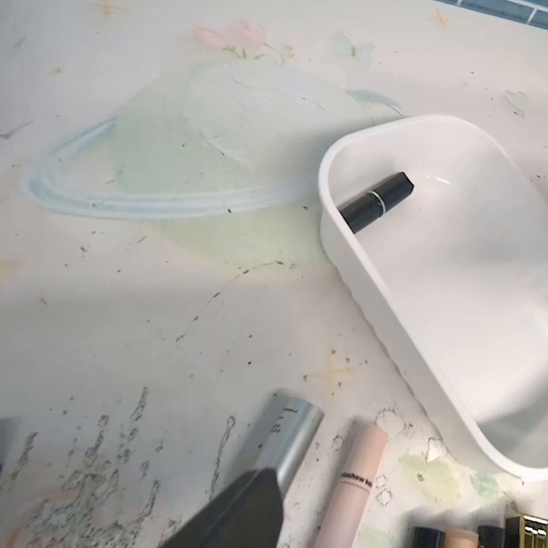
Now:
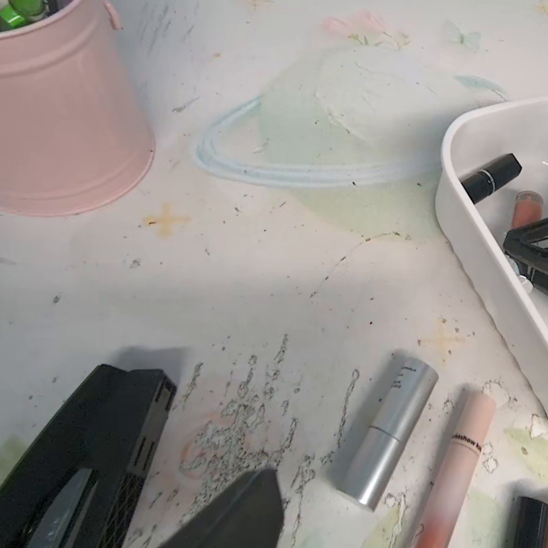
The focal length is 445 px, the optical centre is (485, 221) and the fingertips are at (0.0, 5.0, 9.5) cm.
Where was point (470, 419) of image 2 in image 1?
[359, 455]
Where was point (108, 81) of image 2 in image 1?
out of view
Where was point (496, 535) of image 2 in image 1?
out of view
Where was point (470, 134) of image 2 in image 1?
[354, 155]
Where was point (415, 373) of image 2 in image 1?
[297, 414]
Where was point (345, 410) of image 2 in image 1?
[219, 462]
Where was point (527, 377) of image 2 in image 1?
[420, 402]
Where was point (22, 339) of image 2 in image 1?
out of view
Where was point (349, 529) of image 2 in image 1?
out of view
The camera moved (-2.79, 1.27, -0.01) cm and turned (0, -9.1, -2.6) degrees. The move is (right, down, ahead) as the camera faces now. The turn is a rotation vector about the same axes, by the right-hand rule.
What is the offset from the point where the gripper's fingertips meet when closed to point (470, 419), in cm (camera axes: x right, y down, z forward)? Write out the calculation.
Same point in image 1: (359, 455)
Lens distortion: small
Without the rotation = (359, 455) rotated by (0, 9.1, 2.6) degrees = (423, 443)
Disparity in x = 423 - 470 = -47 px
Pixels from centre = 423 - 485 = -62 px
Depth = (focal length * move right - pixels from centre * move ahead) / disparity = (445 * (-2.79) - (-62) * (-0.01)) / (-47) = (-1241.55 - 0.62) / (-47) = -1242.17 / (-47) = 26.4 cm
Right of the camera: about -0.9 cm
Down from the camera: about 11.0 cm
Offset = (right, down, depth) - fingertips = (-0.9, 11.0, 26.4) - (0.0, 5.0, 9.5) = (-0.9, 6.0, 16.9) cm
Would closing now pinch that exact spot? no
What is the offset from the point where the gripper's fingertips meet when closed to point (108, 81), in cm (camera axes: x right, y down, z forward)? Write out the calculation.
Same point in image 1: out of view, so can't triangulate
Depth by eye: about 23.3 cm
Right of the camera: about -19.7 cm
Down from the camera: about -6.9 cm
Offset = (right, down, depth) - fingertips = (-19.7, -6.9, 23.3) - (0.0, 5.0, 9.5) = (-19.7, -11.9, 13.8) cm
Would closing now pinch that exact spot? no
